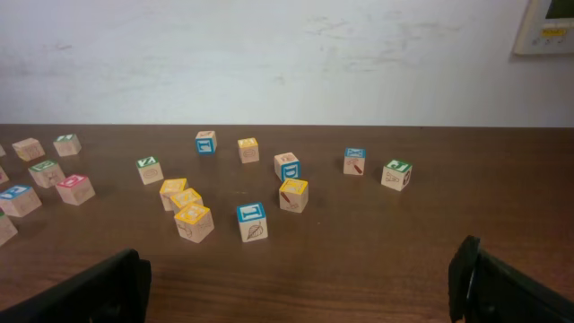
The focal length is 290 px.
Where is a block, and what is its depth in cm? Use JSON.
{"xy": [252, 218], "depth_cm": 32.6}
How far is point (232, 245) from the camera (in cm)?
33.3
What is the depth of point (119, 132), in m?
0.642
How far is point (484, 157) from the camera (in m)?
0.496
